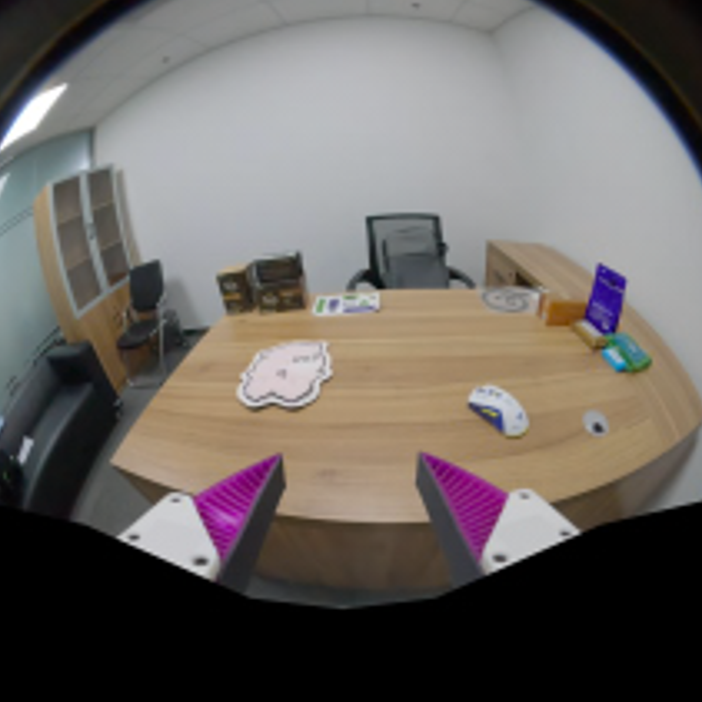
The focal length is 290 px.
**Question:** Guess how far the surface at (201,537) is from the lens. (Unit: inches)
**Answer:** 2.8 inches

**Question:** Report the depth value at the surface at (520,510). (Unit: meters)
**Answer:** 0.082 meters

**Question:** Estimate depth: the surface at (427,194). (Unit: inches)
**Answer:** 65.3 inches

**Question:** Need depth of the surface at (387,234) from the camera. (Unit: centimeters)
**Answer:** 150.8 centimeters

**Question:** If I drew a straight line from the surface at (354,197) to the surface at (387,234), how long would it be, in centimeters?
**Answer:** 45.8 centimeters

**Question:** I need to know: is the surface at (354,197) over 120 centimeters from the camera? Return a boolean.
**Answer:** True

